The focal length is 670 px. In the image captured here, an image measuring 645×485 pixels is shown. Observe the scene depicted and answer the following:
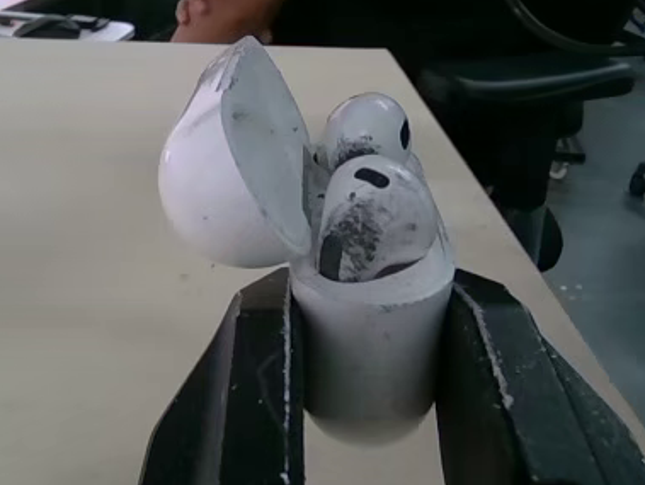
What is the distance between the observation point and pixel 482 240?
299 millimetres

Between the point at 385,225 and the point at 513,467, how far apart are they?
29mm

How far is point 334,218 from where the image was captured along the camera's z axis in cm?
7.6

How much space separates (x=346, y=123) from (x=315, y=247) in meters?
0.03

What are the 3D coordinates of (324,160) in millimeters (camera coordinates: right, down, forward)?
(0, -12, 100)

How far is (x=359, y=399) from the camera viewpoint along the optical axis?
8.2 centimetres

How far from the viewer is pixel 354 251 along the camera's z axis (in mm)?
76

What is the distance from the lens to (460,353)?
0.08 metres

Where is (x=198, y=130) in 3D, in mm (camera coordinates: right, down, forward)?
(-13, -12, 70)

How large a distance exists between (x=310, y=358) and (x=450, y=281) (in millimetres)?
19

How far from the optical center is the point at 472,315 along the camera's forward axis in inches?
3.05

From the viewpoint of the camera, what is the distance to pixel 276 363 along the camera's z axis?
69 mm

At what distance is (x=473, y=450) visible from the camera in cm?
7.1

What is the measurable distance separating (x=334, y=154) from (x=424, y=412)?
0.04m

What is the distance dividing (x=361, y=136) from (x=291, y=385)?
4.4 cm

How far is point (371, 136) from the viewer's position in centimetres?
9.9

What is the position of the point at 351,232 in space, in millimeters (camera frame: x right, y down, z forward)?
(3, -1, 75)
